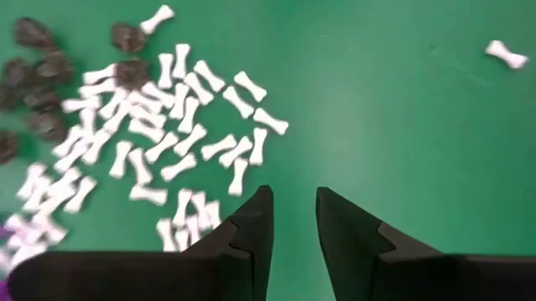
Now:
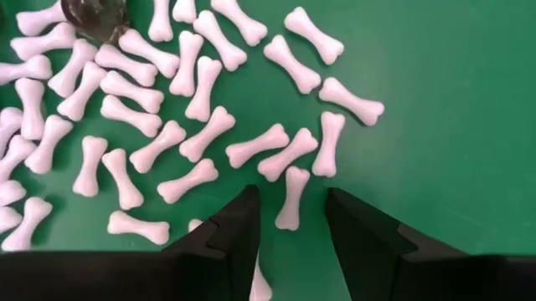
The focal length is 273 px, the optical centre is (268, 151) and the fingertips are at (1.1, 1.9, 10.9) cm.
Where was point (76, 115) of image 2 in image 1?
[114, 130]
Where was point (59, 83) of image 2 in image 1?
[106, 111]
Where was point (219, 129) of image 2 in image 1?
[197, 137]
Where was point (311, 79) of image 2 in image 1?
[248, 110]
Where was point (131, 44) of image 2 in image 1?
[148, 90]
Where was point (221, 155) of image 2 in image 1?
[198, 152]
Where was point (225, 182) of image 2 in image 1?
[200, 168]
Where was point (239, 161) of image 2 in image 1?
[208, 156]
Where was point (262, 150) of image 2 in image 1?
[221, 149]
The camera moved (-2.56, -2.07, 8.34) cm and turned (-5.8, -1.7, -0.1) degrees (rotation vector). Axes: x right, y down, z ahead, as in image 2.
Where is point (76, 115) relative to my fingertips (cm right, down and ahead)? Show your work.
Same point in image 1: (114, 130)
Lens distortion: small
Corrected for the turn = (114, 130) rotated by (5.8, 1.7, 0.1) degrees = (123, 102)
Disparity in x = 123 - 76 = 47 px
Pixels from centre = 123 - 268 = -145 px
Depth = (focal length · move right - pixels from centre · move ahead) / disparity = (273 · (-2.56) - (-145) · 8.34) / 47 = (-698.88 - (-1209.3)) / 47 = 510.42 / 47 = 10.9 cm
Right of the camera = (x - centre x) · depth / focal length = (76 - 268) · 10.9 / 273 = -7.7 cm
Down from the camera = (y - centre y) · depth / focal length = (115 - 151) · 10.9 / 273 = -1.4 cm
From the fingertips = (right, down, depth) - fingertips = (-7.7, -1.4, 10.9) - (1.1, 1.9, 10.9) = (-8.8, -3.3, 0.0) cm
Between the fingers? no
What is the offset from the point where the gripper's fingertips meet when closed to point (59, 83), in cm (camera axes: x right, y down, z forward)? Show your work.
Same point in image 1: (106, 111)
Lens distortion: small
Corrected for the turn = (106, 111) rotated by (5.8, 1.7, 0.1) degrees = (114, 83)
Disparity in x = 114 - 59 = 55 px
Pixels from centre = 114 - 268 = -154 px
Depth = (focal length · move right - pixels from centre · move ahead) / disparity = (273 · (-2.56) - (-154) · 8.34) / 55 = (-698.88 - (-1284.36)) / 55 = 585.48 / 55 = 10.6 cm
Right of the camera = (x - centre x) · depth / focal length = (59 - 268) · 10.6 / 273 = -8.1 cm
Down from the camera = (y - centre y) · depth / focal length = (83 - 151) · 10.6 / 273 = -2.6 cm
From the fingertips = (right, down, depth) - fingertips = (-8.1, -2.6, 10.6) - (1.1, 1.9, 10.9) = (-9.2, -4.5, -0.3) cm
Between the fingers? no
